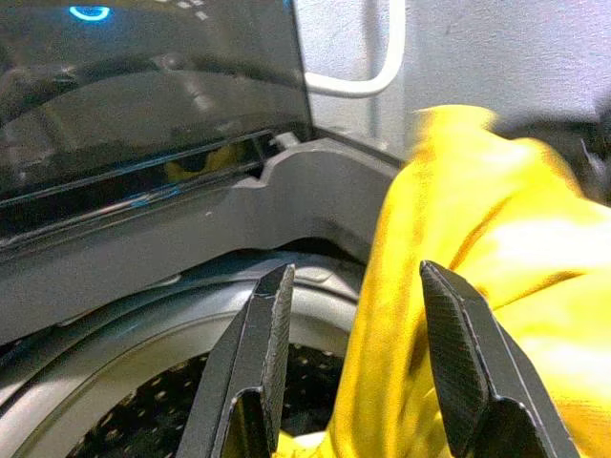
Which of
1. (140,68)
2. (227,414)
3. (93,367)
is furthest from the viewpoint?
(93,367)

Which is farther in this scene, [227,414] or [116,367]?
[116,367]

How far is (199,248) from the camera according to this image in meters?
0.344

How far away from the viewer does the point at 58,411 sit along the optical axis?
1.108 ft

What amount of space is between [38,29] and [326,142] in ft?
0.731

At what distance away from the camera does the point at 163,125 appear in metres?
0.312

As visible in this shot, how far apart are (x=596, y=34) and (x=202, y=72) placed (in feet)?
1.519

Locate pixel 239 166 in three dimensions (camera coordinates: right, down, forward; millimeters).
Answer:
(-61, -54, 341)

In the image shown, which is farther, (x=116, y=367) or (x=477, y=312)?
(x=116, y=367)

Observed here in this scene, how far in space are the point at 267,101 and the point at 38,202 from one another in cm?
19.6

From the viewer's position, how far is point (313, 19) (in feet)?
1.858

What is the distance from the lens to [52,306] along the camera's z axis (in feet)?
0.969

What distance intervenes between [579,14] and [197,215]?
50.6cm

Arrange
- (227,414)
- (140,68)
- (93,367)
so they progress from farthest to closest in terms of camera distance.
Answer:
(93,367), (140,68), (227,414)

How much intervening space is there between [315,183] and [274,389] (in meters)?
0.279

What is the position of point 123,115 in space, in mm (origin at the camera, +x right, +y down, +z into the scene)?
(-141, -85, 295)

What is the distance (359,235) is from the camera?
0.336 metres

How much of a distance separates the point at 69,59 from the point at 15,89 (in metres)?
0.039

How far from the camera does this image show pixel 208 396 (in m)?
0.069

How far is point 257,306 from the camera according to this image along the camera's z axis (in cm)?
8.6

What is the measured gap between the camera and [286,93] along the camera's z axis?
0.354 metres

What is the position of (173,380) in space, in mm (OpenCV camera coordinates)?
(-147, 165, 420)

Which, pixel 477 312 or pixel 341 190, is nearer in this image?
pixel 477 312
